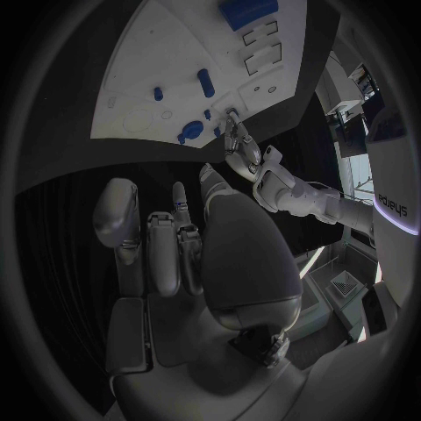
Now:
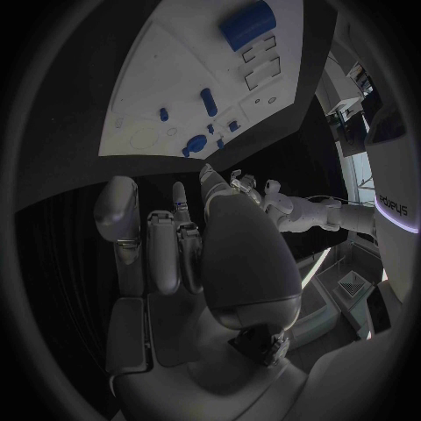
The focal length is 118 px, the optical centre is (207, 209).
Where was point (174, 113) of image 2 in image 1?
[169, 94]
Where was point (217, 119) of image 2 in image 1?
[215, 105]
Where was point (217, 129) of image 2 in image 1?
[214, 115]
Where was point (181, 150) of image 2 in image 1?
[177, 136]
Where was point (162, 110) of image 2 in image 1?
[157, 89]
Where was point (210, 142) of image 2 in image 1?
[207, 129]
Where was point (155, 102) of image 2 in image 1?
[150, 80]
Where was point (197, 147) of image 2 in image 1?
[193, 134]
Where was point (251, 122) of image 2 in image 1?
[249, 111]
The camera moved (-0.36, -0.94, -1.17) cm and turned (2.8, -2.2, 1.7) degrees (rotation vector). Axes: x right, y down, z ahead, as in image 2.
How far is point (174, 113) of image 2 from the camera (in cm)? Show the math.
In image 1: (169, 94)
Lens distortion: too large to triangulate
Depth by eye: about 17.7 cm
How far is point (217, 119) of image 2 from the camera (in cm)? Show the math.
In image 1: (215, 105)
Lens distortion: too large to triangulate
Depth by eye: about 25.3 cm
